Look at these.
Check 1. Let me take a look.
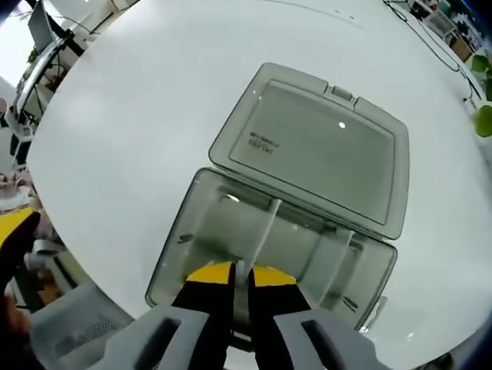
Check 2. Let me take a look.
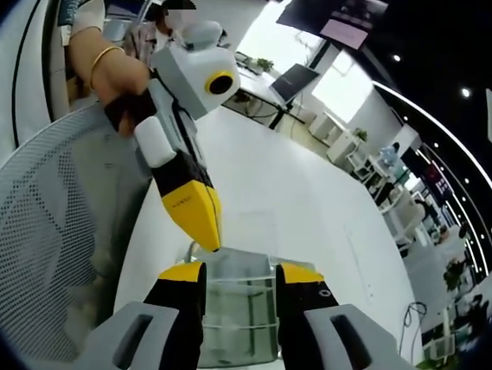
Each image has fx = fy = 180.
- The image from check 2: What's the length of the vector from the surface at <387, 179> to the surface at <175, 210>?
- 165 in.
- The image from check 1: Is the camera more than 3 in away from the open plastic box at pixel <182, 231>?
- Yes.
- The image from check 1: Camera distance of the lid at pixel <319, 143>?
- 5 in.
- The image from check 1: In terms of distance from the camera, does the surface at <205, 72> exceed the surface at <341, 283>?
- Yes.
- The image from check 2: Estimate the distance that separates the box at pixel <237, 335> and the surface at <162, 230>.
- 7 in.
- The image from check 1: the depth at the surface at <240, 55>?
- 7 in.
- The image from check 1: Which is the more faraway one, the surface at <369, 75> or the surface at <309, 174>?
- The surface at <369, 75>.
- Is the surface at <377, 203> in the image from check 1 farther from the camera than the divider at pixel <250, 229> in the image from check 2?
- No.
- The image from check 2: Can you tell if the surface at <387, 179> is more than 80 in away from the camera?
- Yes.
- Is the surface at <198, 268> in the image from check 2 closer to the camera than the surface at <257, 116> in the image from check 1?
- Yes.
